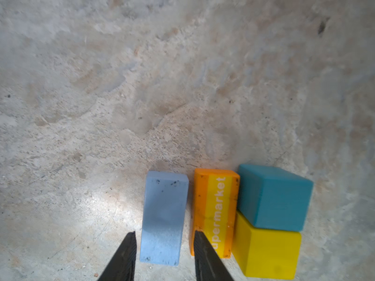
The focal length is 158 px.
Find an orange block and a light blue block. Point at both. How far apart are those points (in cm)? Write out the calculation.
Orange block: at (215, 211), depth ~ 10.8 cm
Light blue block: at (162, 219), depth ~ 10.4 cm
Gap in the image plane ~ 3.6 cm
Depth gap = 10.8 - 10.4 = 0.4 cm
Total distance = sqrt(gap in the image plane**2 + depth gap**2) = sqrt(3.6**2 + 0.4**2) = 3.6 cm
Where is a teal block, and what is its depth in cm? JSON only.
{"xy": [273, 197], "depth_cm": 9.0}
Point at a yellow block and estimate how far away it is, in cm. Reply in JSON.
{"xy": [266, 250], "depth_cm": 9.5}
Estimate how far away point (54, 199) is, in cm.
12.4
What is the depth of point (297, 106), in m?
0.11
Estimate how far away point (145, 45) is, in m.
0.11
